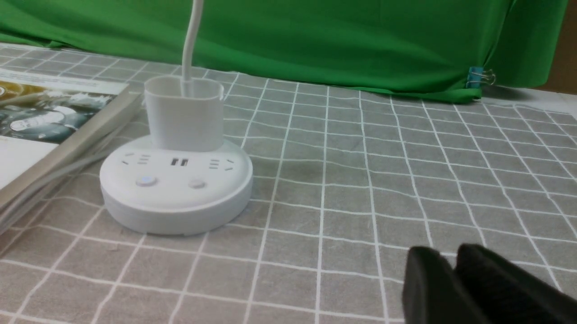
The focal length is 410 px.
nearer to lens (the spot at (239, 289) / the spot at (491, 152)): The spot at (239, 289)
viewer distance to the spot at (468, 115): 62 cm
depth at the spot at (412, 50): 65 cm
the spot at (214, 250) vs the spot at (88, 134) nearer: The spot at (214, 250)
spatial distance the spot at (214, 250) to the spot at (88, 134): 19 cm
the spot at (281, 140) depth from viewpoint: 50 cm
